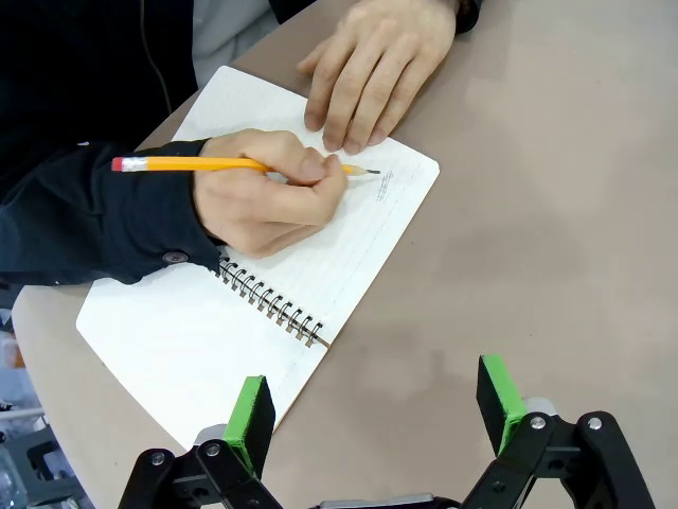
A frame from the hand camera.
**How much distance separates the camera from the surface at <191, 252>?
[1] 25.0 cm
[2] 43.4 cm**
1

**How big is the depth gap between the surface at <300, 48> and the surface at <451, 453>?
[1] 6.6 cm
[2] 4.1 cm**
1

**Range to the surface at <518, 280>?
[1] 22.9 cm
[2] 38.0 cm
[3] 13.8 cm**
1

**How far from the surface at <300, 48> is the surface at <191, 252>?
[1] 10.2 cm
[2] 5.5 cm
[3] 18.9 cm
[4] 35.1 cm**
3

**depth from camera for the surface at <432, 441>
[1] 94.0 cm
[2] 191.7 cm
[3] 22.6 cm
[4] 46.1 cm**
3

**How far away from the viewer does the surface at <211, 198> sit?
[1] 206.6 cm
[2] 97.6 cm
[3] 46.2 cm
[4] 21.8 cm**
4

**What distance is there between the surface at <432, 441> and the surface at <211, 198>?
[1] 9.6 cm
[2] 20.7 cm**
2

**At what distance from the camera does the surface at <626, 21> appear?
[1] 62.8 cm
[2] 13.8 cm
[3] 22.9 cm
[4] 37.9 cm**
3

